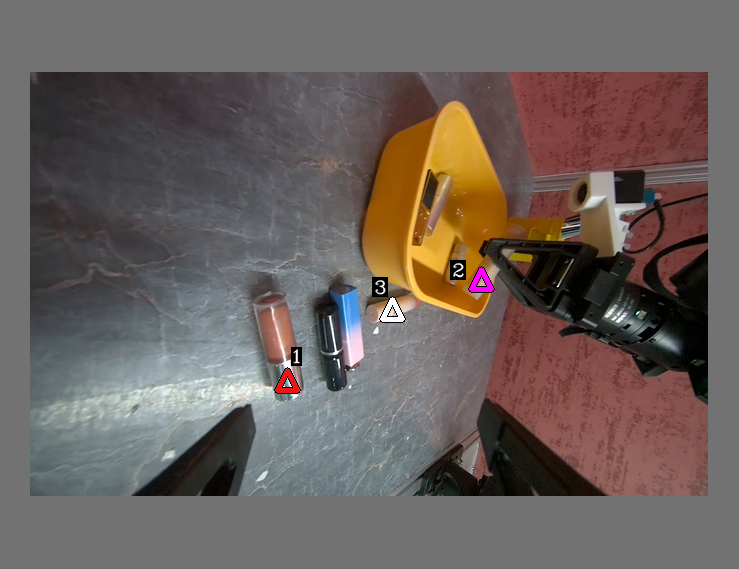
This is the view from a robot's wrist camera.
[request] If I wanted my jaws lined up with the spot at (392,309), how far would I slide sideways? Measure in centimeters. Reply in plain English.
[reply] Probably 2.8 centimetres to the right.
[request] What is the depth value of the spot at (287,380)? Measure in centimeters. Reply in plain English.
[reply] Depth: 17.5 centimetres.
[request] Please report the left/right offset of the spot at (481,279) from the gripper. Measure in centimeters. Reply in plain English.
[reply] It comes to 14.2 centimetres to the right.
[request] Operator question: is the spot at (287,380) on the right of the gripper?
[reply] no
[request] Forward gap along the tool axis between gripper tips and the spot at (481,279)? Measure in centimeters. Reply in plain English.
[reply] Something like 20.1 centimetres.
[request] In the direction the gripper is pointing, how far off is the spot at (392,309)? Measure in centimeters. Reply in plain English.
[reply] Roughly 15.9 centimetres.
